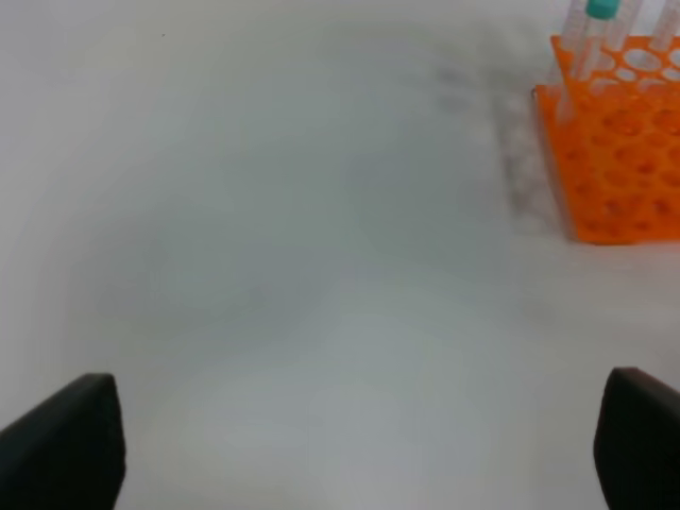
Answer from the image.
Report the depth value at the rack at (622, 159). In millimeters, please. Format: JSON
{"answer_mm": 448}
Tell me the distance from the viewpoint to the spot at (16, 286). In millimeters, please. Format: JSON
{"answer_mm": 424}
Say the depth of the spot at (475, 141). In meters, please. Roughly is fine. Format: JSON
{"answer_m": 0.52}
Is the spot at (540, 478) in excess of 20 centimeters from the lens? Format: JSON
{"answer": true}
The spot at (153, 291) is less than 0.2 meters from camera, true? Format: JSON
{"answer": false}
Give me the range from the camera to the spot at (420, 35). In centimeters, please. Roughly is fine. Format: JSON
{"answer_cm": 60}
